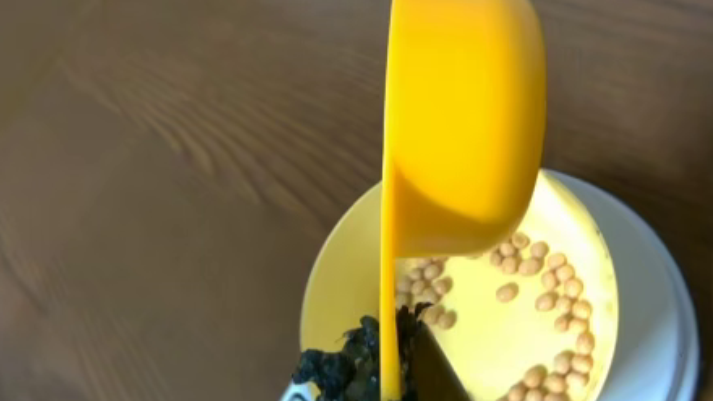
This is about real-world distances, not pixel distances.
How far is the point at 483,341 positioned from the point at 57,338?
0.385 meters

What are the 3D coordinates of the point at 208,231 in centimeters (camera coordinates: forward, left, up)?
(40.8, 11.3, -2.3)

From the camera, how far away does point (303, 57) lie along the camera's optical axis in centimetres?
44.7

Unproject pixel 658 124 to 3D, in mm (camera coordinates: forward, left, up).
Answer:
(258, -153, 38)

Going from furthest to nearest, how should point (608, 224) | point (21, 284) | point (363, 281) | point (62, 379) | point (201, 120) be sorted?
1. point (21, 284)
2. point (201, 120)
3. point (62, 379)
4. point (363, 281)
5. point (608, 224)

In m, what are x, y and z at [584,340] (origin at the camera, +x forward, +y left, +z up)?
(0.191, -0.084, -0.051)

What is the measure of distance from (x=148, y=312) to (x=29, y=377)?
0.443ft

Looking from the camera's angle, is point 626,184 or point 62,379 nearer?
point 626,184

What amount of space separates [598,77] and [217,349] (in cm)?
28.6

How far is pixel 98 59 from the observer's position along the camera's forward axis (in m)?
0.687

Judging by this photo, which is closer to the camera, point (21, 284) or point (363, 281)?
point (363, 281)

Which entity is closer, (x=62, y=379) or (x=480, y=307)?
(x=480, y=307)

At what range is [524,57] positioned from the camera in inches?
3.84

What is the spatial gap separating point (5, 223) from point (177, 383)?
1.270 ft

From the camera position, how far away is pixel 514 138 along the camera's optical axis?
0.312ft

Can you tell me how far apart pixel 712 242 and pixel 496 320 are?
0.334 feet

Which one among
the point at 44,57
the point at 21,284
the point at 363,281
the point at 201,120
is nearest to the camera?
the point at 363,281

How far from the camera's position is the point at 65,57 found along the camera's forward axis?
29.73 inches

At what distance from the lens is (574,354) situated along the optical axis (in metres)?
0.193

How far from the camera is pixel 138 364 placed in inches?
14.96

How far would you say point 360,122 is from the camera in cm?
37.3

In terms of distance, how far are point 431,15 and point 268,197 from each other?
0.996 ft

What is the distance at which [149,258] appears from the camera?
431 mm
